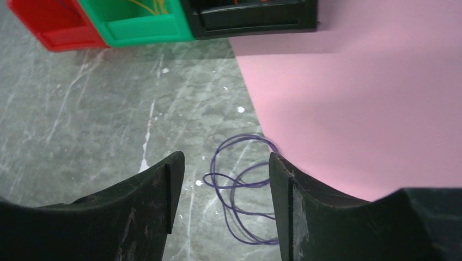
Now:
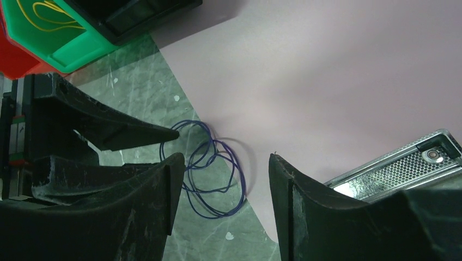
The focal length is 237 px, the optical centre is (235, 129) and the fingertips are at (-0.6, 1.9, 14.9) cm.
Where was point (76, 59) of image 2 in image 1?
[136, 37]
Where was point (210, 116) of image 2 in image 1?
[278, 138]
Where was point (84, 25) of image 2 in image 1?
[174, 8]
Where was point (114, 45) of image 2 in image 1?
[194, 38]
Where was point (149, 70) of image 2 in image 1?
[214, 72]
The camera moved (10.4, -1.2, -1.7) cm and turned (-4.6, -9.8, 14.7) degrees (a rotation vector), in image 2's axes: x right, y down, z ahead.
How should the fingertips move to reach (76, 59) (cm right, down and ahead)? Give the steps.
In image 1: (136, 37)
Lens distortion: small
Without the rotation = (136, 37) rotated by (4.6, 9.8, -14.7) degrees = (157, 44)
Shift in x = 157 - 76 = 81 px
Pixels from centre = 157 - 235 = -78 px
Depth = (focal length × move right - pixels from centre × move ahead) / shift = (237 × 10.4 - (-78) × (-1.7)) / 81 = (2464.8 - 132.6) / 81 = 2332.2 / 81 = 28.8 cm
Right of the camera ≈ -19.5 cm
Down from the camera ≈ -8.6 cm
From the fingertips = (right, down, depth) - fingertips = (-19.5, -8.6, 28.8) - (-0.6, 1.9, 14.9) = (-18.9, -10.5, 13.9) cm
Between the fingers? no
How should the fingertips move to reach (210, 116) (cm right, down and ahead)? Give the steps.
In image 1: (278, 138)
Lens distortion: small
Without the rotation = (278, 138) rotated by (4.6, 9.8, -14.7) degrees = (320, 102)
Shift in x = 320 - 210 = 110 px
Pixels from centre = 320 - 235 = 85 px
Depth = (focal length × move right - pixels from centre × move ahead) / shift = (237 × 10.4 - 85 × (-1.7)) / 110 = (2464.8 - (-144.5)) / 110 = 2609.3 / 110 = 23.7 cm
Right of the camera = (x - centre x) × depth / focal length = (210 - 235) × 23.7 / 237 = -2.5 cm
Down from the camera = (y - centre y) × depth / focal length = (116 - 129) × 23.7 / 237 = -1.3 cm
From the fingertips = (right, down, depth) - fingertips = (-2.5, -1.3, 23.7) - (-0.6, 1.9, 14.9) = (-1.9, -3.2, 8.8) cm
Between the fingers? no
